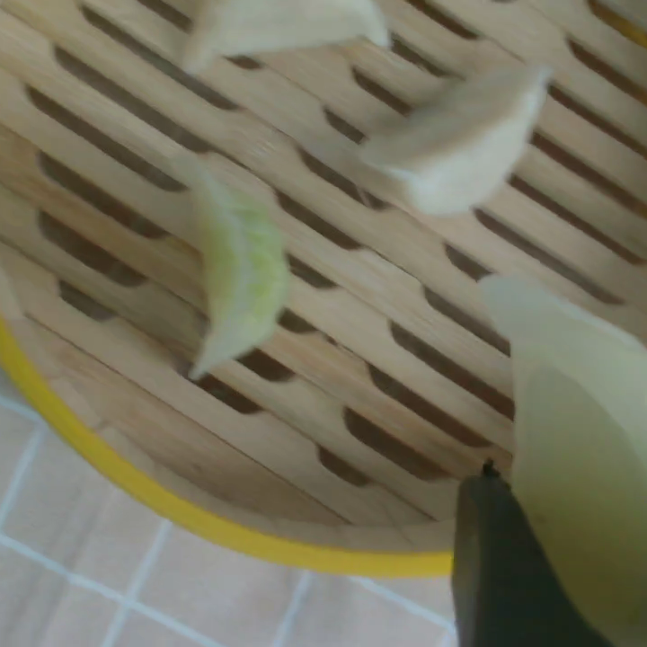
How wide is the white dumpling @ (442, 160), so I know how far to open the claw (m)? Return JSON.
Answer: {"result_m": 0.031}
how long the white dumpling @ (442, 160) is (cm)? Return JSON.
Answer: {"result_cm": 4.9}
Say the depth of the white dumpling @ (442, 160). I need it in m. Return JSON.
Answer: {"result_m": 0.212}
